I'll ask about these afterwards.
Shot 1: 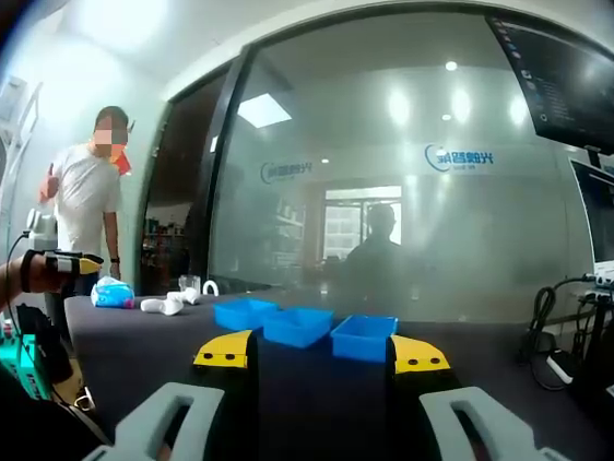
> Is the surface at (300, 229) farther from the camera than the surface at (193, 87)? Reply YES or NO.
NO
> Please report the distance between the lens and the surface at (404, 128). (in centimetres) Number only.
70.2
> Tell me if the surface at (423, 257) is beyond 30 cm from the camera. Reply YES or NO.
YES
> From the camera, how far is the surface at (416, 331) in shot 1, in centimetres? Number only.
52.5
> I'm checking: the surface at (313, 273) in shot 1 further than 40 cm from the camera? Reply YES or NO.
YES
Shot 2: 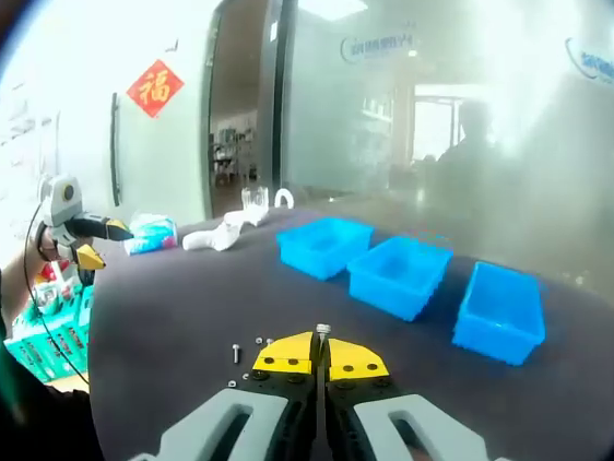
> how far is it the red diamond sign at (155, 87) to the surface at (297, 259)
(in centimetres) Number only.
163.5
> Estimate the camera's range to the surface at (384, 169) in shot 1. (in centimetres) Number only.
72.3
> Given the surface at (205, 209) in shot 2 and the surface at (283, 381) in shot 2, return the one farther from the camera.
surface at (205, 209) in shot 2
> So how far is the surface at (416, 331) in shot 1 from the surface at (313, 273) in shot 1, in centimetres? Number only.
39.9
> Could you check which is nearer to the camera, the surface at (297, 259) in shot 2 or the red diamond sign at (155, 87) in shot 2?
surface at (297, 259) in shot 2
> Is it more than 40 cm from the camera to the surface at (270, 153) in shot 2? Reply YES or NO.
YES
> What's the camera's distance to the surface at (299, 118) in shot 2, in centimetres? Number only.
75.8
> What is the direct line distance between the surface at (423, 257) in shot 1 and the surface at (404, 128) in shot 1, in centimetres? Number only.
44.7
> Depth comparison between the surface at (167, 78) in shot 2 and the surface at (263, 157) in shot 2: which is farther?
surface at (167, 78) in shot 2
